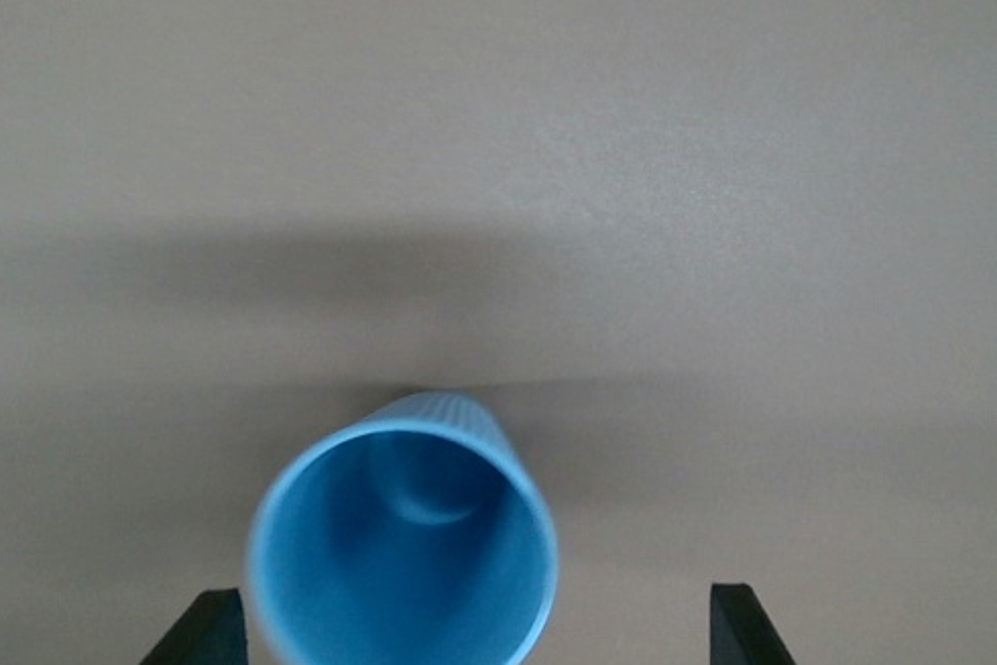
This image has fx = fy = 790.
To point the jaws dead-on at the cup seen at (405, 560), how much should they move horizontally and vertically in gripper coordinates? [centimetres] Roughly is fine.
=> The sideways and vertical offset from the gripper's axis to the cup seen at (405, 560) is 3 cm left and 4 cm down.
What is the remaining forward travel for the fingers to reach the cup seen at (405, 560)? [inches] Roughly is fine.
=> About 5 in along the axis.
